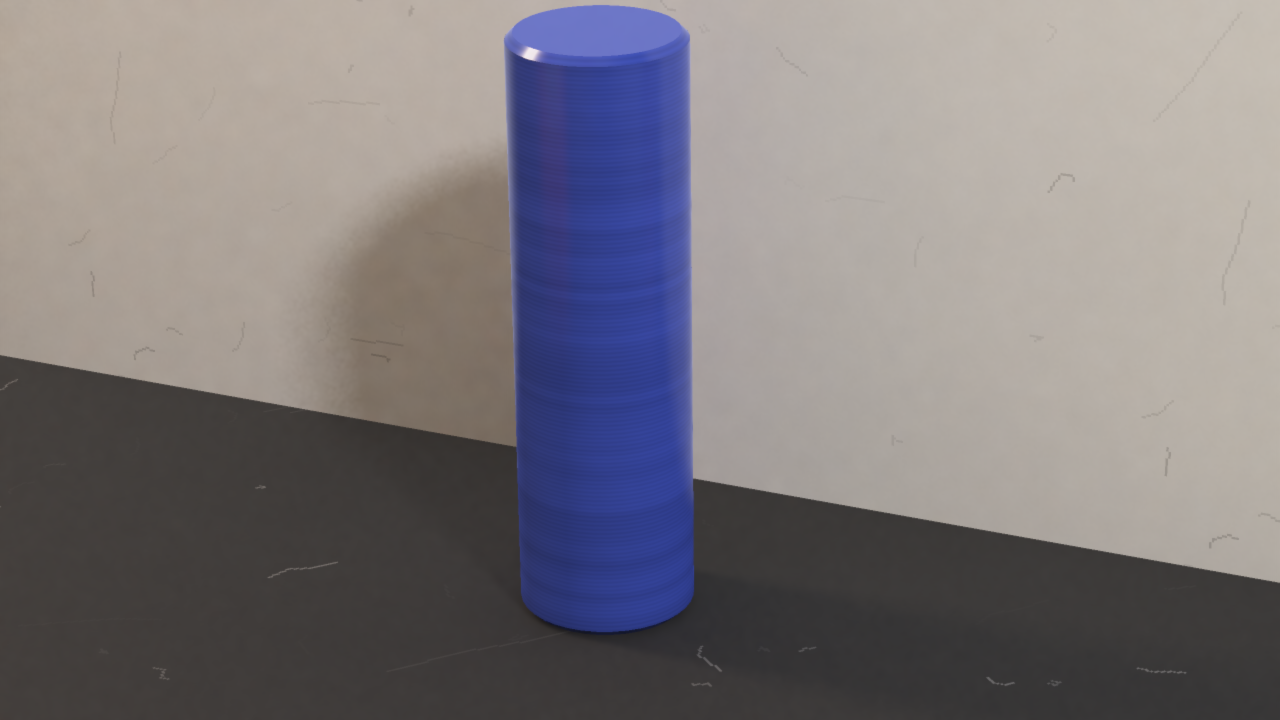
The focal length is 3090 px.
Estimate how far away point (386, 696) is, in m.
0.434
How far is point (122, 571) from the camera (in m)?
0.470
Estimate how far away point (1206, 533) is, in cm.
46.3
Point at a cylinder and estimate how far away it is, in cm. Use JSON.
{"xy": [602, 314], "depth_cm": 42.8}
